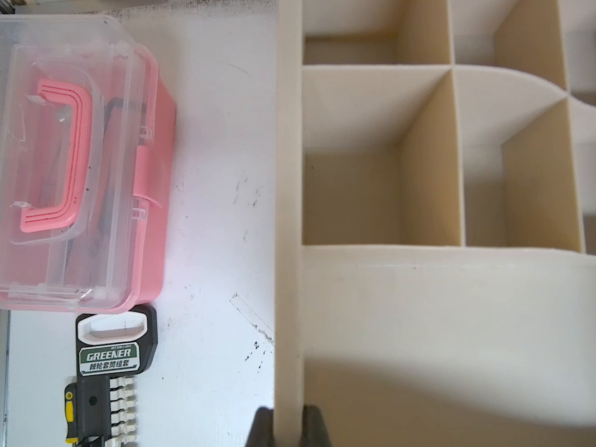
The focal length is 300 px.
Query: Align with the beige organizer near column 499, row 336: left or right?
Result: Right.
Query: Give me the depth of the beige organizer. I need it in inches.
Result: ~5.3 inches.
